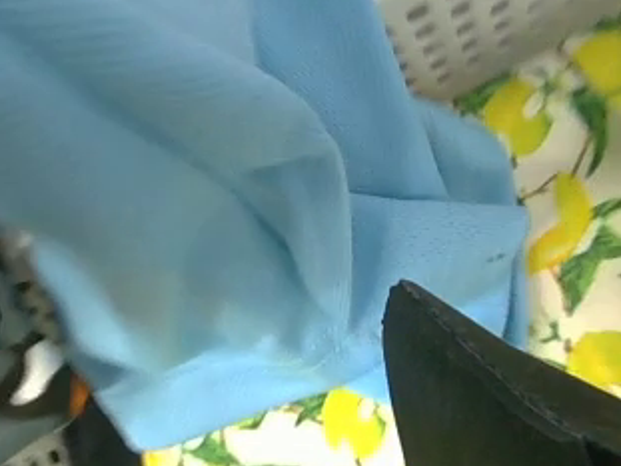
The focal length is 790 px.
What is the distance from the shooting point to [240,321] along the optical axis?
204 millimetres

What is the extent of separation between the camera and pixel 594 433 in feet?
0.265

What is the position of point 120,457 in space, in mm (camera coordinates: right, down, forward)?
(-70, 82, 286)

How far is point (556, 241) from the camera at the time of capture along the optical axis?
0.798ft

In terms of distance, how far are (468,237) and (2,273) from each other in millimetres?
132

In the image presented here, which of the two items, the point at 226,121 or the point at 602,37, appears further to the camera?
the point at 602,37

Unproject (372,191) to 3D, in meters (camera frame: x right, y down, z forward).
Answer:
(0.016, -0.011, 0.210)

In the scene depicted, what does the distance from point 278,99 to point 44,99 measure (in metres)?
0.047

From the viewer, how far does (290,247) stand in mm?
188

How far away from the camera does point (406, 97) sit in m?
0.204

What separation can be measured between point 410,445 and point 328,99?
9.1 cm

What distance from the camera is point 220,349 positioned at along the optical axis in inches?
8.74

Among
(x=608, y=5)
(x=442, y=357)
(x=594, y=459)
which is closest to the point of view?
(x=594, y=459)

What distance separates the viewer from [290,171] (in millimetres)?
166

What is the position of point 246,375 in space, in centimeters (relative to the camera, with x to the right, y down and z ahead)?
(-2.0, 4.3, 24.2)

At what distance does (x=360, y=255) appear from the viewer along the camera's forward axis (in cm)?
20.8

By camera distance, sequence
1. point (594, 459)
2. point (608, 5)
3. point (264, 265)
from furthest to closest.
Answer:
point (608, 5), point (264, 265), point (594, 459)

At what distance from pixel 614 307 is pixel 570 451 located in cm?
17.9

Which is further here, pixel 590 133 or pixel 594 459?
pixel 590 133

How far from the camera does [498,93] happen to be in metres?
0.247

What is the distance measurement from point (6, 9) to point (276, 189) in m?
0.078

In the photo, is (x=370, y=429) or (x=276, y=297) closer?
(x=276, y=297)

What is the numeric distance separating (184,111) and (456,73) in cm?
13.0
